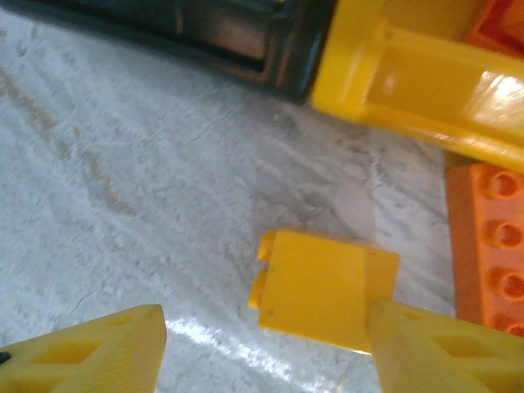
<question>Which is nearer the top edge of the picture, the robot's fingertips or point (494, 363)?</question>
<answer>the robot's fingertips</answer>
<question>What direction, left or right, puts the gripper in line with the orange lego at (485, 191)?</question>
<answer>right</answer>
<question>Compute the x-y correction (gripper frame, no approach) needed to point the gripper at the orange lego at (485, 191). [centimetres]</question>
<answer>7.2 to the right, 2.9 up</answer>
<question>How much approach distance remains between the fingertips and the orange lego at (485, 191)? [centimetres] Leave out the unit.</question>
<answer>2.6</answer>
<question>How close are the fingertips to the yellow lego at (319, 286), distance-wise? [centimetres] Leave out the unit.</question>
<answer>1.8</answer>
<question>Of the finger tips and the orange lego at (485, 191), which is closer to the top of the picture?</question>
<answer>the orange lego at (485, 191)</answer>
